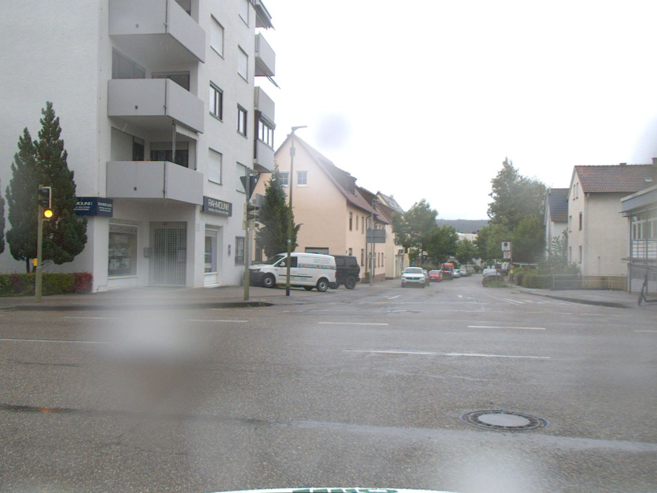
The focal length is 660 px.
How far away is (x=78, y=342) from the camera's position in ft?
35.2

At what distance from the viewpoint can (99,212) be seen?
22180mm

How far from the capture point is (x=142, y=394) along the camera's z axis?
7033 mm

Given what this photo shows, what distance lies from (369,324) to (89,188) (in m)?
13.4

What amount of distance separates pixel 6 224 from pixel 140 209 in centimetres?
677

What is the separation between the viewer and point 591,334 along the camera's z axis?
11.6 meters

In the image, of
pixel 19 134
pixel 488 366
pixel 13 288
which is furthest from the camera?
pixel 19 134

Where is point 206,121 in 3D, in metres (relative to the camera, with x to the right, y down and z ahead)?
(-5.07, -4.97, 27.46)

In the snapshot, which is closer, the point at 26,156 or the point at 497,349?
the point at 497,349

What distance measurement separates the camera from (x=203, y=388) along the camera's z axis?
732 cm

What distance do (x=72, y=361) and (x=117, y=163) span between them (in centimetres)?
1503

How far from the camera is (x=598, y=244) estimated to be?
185ft

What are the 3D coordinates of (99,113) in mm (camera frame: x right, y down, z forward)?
(-7828, -4336, 22445)

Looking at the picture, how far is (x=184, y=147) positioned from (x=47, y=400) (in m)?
20.7

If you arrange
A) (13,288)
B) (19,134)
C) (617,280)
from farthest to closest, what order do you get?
(617,280), (19,134), (13,288)

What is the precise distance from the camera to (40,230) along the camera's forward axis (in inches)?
785

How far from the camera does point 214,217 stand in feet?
94.4

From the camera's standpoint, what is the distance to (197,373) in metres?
8.17

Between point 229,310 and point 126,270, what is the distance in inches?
406

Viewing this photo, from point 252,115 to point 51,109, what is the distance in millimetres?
14593

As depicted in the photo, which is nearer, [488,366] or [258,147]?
[488,366]

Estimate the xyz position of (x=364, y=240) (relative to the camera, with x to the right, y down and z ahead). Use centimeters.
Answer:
(325, -48, 6119)
